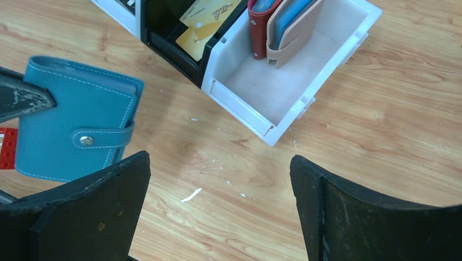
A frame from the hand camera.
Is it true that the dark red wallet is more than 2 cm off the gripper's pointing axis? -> Yep.
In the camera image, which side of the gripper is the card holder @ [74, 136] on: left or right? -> Left.
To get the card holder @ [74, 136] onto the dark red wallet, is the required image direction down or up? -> Up.
